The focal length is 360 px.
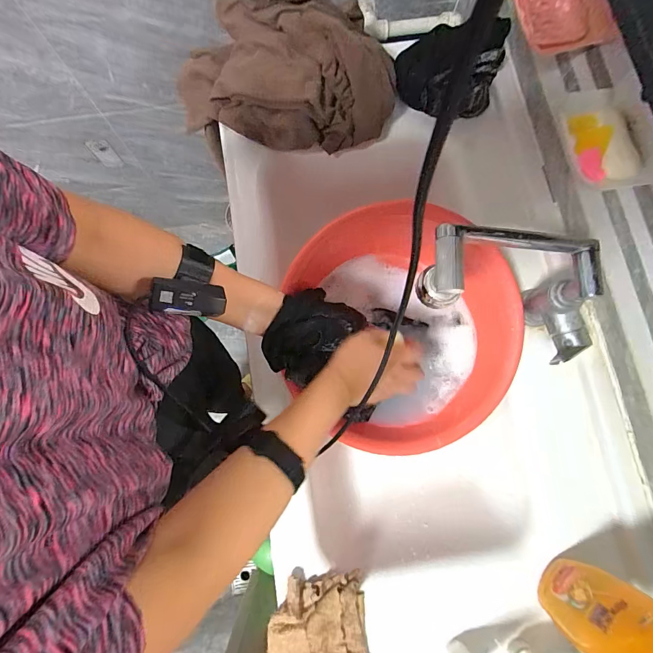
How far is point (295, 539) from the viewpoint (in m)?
0.511

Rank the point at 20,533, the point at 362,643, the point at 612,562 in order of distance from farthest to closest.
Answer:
1. the point at 612,562
2. the point at 362,643
3. the point at 20,533

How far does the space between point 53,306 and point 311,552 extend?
441mm

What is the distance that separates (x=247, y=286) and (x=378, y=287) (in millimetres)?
278

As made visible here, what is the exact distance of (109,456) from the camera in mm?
268

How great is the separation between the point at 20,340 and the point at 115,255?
0.158m

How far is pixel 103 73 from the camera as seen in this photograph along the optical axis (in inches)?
30.44

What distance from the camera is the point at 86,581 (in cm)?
20.6

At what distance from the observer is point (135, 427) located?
0.337 m

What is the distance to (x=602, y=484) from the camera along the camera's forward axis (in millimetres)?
517

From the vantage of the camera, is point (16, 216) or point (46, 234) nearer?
point (16, 216)

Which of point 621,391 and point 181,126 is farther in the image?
point 181,126

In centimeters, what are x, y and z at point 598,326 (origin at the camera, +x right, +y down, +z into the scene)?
(38.7, -0.1, 52.9)

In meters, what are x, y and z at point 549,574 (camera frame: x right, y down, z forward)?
(0.284, 0.315, 0.482)

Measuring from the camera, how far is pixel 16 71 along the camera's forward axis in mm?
731

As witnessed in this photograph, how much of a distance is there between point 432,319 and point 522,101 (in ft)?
1.324

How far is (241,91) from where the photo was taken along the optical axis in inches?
21.31

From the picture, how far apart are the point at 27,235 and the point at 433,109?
620 millimetres

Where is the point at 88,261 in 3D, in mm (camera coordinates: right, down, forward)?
(-229, -63, 341)

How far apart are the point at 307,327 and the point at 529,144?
0.502m

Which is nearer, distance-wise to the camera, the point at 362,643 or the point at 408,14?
the point at 362,643

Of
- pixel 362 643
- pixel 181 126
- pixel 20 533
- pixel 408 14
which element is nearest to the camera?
pixel 20 533

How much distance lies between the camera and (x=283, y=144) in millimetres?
558
